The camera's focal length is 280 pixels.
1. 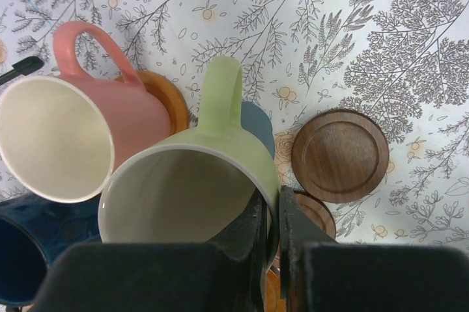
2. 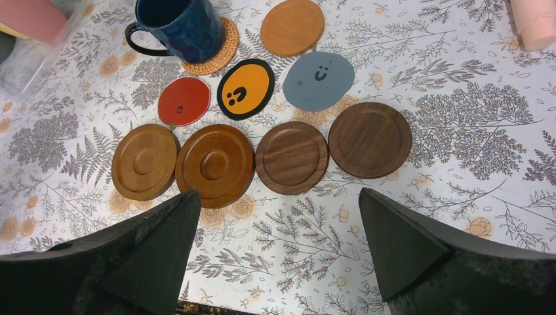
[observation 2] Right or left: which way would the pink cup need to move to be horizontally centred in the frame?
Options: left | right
right
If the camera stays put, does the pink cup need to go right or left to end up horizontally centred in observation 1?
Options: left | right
right
